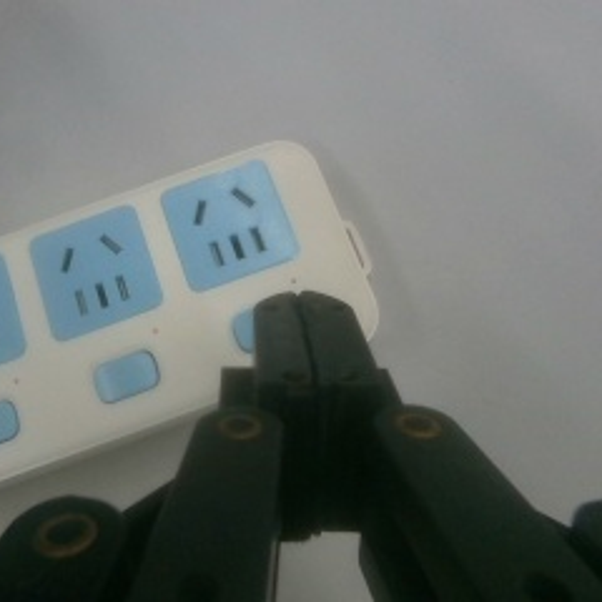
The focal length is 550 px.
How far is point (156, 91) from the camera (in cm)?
20.6
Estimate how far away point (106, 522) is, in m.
0.06
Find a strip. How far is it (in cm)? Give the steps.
Position in the image: (58, 339)
Edges: (39, 225), (115, 440)
Size in pixels = √((115 - 39)² + (440 - 225)²) = 228 px
True size ≈ 6.8 cm
Depth = focal length × true size / size in pixels = 550 × 6.8 / 228 = 16.4 cm
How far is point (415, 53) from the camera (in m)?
0.20
